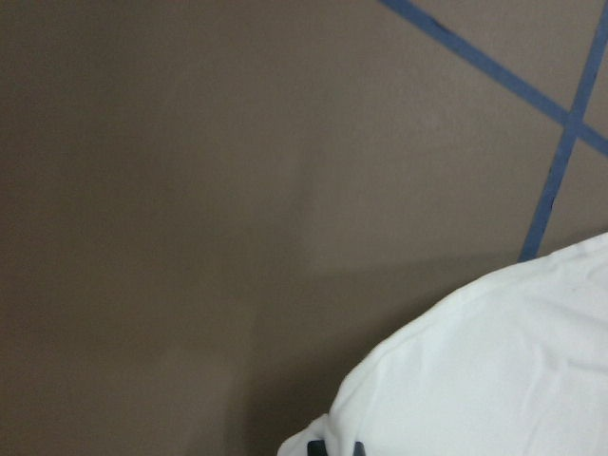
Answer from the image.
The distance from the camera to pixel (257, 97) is 205 mm.
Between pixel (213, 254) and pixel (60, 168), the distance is 71 mm.
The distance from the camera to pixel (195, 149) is 196 mm.
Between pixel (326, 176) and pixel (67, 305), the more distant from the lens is pixel (326, 176).
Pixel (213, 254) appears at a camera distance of 195 mm.
